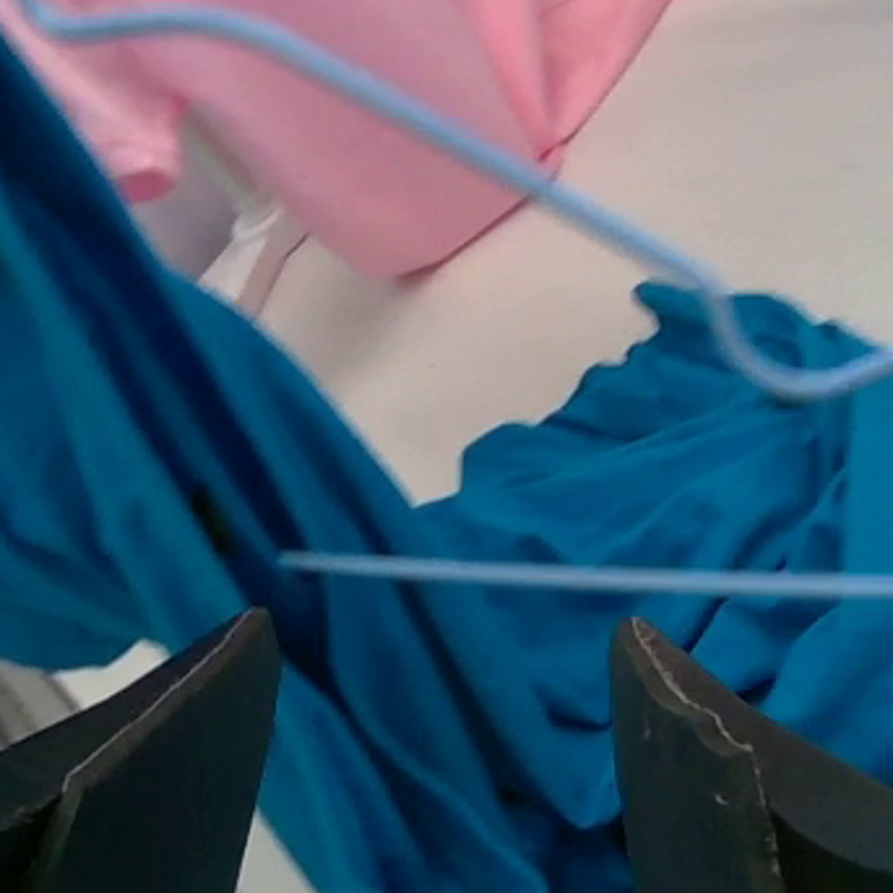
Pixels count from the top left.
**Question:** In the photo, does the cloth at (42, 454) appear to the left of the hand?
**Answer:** Yes

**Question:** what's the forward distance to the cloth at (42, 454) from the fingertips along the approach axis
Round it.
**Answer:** 0.07 m

